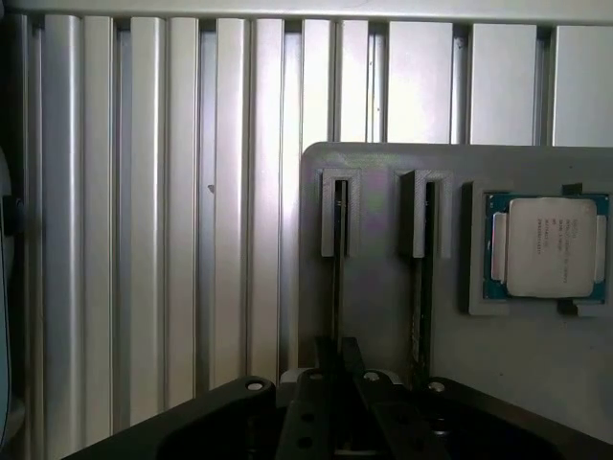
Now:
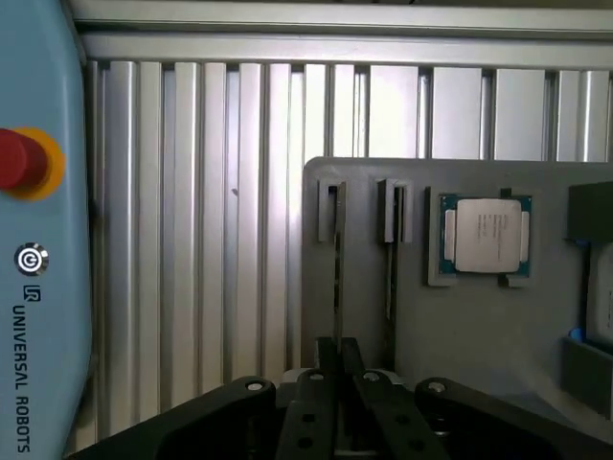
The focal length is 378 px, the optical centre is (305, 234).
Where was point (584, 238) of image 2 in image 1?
out of view
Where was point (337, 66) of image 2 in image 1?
[346, 22]
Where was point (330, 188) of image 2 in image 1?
[338, 182]
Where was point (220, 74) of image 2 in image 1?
[191, 32]
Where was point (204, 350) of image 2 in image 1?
[170, 396]
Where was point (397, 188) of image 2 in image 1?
[430, 183]
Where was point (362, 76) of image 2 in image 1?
[378, 37]
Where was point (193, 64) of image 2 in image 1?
[155, 20]
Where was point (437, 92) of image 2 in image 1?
[477, 57]
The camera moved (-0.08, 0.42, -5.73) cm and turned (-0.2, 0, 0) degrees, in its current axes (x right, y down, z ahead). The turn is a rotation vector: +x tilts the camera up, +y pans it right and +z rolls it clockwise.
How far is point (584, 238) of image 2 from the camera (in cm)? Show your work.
In image 1: out of view, so can't triangulate
Depth by eye: about 21.4 cm
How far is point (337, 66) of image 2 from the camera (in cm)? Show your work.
In image 1: (346, 22)
Lens distortion: small
With the camera's turn undone = (346, 22) rotated by (0.2, 0, 0) degrees = (346, 20)
Parallax in y = 20 - 66 = -46 px
Pixels from centre = 20 - 234 = -214 px
Depth = (focal length * move down - pixels from centre * move ahead) / parallax = (378 * 0.42 - (-214) * (-5.73)) / (-46) = (158.76 - 1226.22) / (-46) = -1067.46 / (-46) = 23.2 cm
